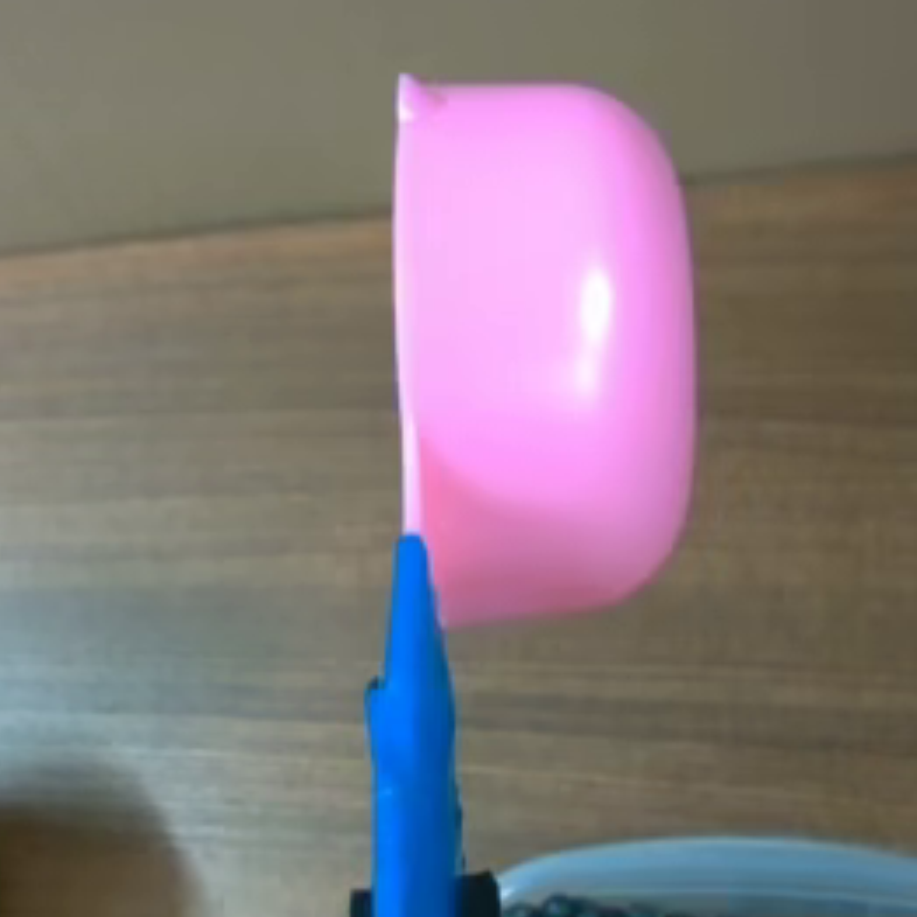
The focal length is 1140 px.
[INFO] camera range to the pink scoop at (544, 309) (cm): 12
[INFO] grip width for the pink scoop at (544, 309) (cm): 3
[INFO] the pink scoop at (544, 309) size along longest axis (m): 0.06
